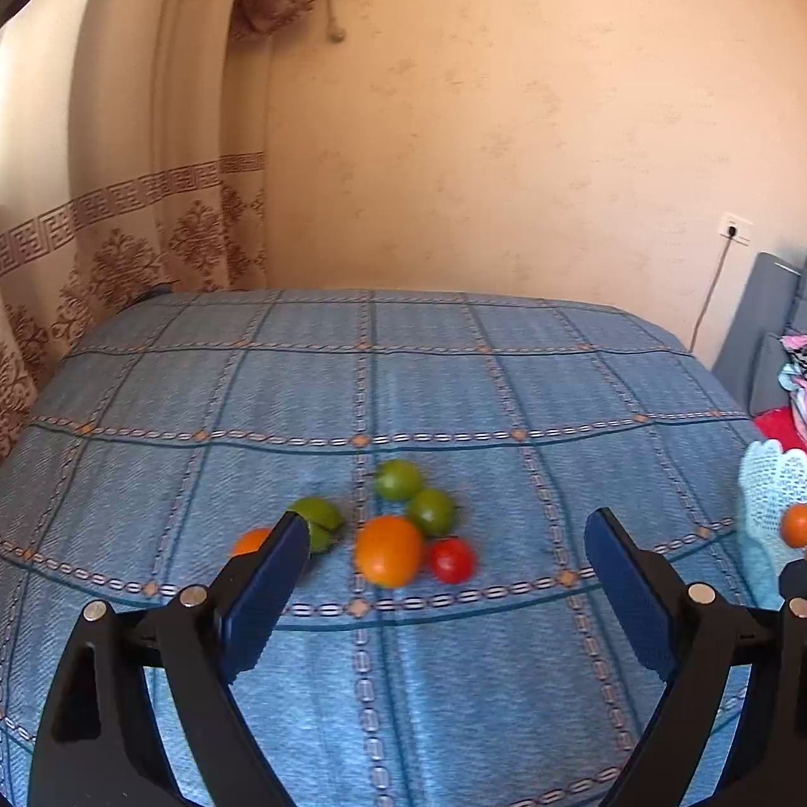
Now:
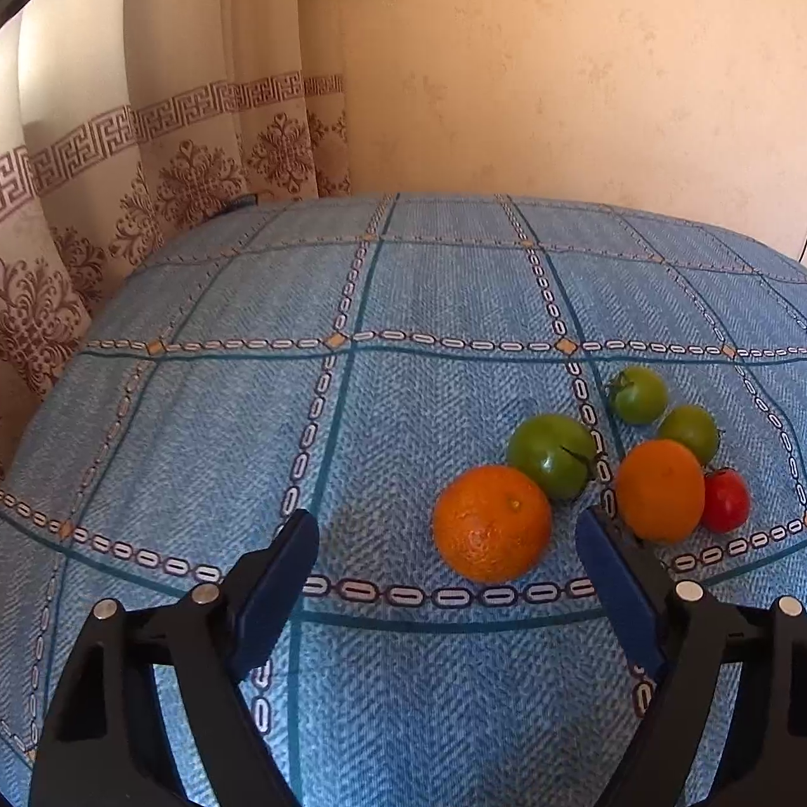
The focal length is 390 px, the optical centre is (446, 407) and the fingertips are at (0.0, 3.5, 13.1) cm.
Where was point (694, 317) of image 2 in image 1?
[492, 406]
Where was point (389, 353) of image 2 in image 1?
[231, 447]
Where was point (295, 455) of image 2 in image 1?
[168, 514]
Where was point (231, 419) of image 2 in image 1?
[133, 488]
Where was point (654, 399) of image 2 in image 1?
[407, 484]
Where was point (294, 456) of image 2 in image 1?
[167, 515]
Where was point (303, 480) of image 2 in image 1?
[170, 530]
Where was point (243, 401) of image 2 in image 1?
[141, 476]
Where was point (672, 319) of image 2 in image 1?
[467, 410]
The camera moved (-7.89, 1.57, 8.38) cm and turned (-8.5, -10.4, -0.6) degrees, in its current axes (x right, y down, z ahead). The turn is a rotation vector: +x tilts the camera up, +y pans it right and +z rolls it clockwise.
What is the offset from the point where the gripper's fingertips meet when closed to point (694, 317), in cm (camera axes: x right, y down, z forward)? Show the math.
Same point in image 1: (492, 406)
Lens distortion: too large to triangulate
Estimated depth ~ 23.6 cm
Right of the camera ~ 18.0 cm
Down from the camera ~ -6.6 cm
From the fingertips = (right, down, depth) - fingertips = (18.0, -6.6, 23.6) - (0.0, 3.5, 13.1) = (18.0, -10.1, 10.5) cm
Between the fingers? no
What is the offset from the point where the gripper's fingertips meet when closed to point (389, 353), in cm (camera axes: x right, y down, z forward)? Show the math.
Same point in image 1: (231, 447)
Lens distortion: too large to triangulate
Estimated depth ~ 19.6 cm
Right of the camera = (x - centre x) * depth / focal length = (389 - 446) * 19.6 / 390 = -2.9 cm
Down from the camera = (y - centre y) * depth / focal length = (353 - 407) * 19.6 / 390 = -2.7 cm
From the fingertips = (right, down, depth) - fingertips = (-2.9, -2.7, 19.6) - (0.0, 3.5, 13.1) = (-2.9, -6.2, 6.5) cm
Between the fingers? no
